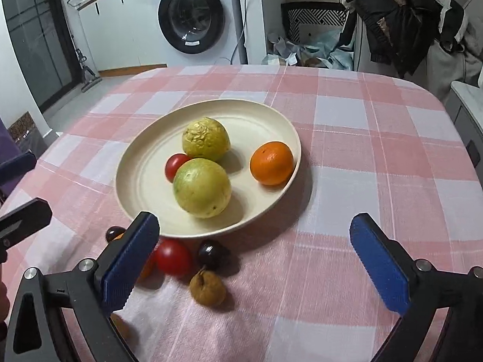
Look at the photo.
If you widened the canvas to add room next to the big orange at (272, 162) on the side away from the tomato at (179, 157), which edge would you extend, left or right? -> right
To drag the big orange at (272, 162) away from the tomato at (179, 157), should I pull it leftward in the picture? -> no
